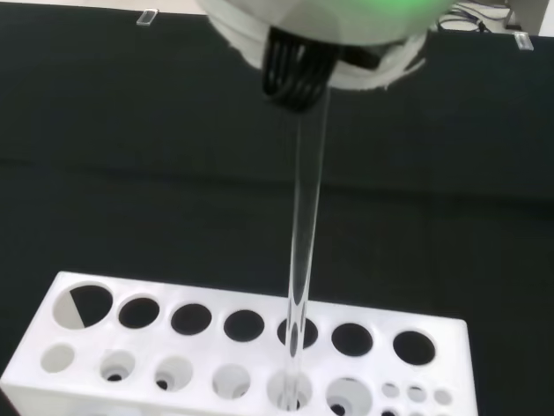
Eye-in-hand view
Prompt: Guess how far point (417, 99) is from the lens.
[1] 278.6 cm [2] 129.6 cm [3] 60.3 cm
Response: [3] 60.3 cm

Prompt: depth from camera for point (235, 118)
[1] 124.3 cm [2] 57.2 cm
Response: [2] 57.2 cm

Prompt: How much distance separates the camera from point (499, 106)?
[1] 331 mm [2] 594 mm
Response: [2] 594 mm

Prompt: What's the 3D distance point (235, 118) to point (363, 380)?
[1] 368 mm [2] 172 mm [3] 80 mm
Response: [1] 368 mm

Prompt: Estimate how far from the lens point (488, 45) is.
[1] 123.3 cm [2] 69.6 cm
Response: [2] 69.6 cm

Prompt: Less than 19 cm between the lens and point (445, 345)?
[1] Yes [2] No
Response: [2] No

